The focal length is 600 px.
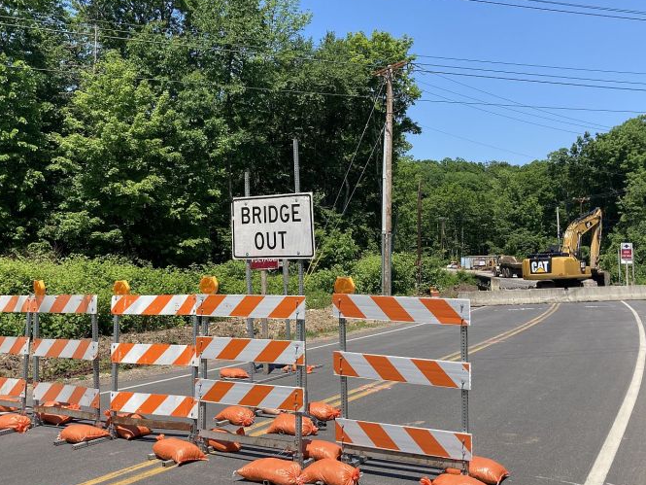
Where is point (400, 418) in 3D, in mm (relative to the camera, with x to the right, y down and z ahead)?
(982, 2222, 7547)

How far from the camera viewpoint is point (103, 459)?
6203 millimetres

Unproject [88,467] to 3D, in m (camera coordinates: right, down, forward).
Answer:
(-2.31, 2.23, 5.91)

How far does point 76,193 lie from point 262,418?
82.7 ft

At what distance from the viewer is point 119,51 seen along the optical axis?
123 ft

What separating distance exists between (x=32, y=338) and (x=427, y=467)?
5.67 meters

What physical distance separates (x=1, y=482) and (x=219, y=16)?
35.1m

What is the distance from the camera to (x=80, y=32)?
36932mm

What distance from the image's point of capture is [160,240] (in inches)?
1314

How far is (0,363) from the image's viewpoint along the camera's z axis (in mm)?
12185

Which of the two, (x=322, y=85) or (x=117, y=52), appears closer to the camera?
(x=117, y=52)

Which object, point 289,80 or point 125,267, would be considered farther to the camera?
point 289,80

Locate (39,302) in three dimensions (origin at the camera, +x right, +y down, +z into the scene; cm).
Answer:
(-376, 80, 794)

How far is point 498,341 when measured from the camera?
51.9ft

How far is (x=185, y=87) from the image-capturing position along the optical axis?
34337mm

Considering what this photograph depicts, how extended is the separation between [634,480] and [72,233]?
28.4m

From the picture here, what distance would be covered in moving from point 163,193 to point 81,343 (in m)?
25.0

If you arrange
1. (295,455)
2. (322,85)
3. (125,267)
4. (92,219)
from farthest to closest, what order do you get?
(322,85) > (92,219) > (125,267) > (295,455)

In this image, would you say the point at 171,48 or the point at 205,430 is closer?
the point at 205,430

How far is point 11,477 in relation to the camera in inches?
224

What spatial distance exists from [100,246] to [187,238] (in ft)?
16.3

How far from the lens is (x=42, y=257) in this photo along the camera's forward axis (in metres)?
25.2

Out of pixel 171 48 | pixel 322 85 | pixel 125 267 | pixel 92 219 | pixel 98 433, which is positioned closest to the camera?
pixel 98 433
